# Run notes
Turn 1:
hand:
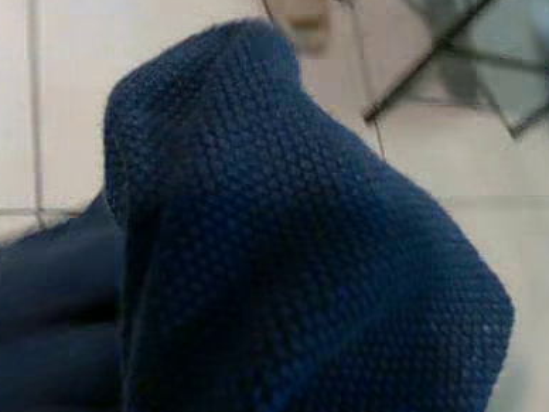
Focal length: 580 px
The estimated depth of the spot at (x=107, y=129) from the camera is 6.8 centimetres.
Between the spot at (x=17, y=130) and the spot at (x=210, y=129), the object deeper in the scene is the spot at (x=17, y=130).
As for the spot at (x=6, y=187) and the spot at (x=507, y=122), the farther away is the spot at (x=507, y=122).
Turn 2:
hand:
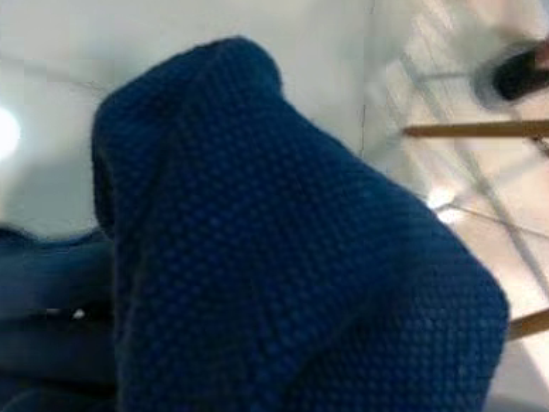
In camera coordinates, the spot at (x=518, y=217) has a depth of 116.1 centimetres.
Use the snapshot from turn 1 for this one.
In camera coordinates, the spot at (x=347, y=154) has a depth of 6.2 centimetres.
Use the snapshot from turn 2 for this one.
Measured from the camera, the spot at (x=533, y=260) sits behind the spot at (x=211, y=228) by 109.6 centimetres.
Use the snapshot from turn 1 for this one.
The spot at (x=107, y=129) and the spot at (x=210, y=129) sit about 1.5 centimetres from each other.
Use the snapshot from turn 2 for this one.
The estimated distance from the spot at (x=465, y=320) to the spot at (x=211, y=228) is 3.0 centimetres.
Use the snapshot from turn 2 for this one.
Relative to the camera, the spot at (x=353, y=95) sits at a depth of 103.5 centimetres.
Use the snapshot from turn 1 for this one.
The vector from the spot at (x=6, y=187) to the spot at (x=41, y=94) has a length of 14.3 centimetres.
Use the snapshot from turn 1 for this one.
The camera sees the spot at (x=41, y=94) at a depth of 78.4 centimetres.
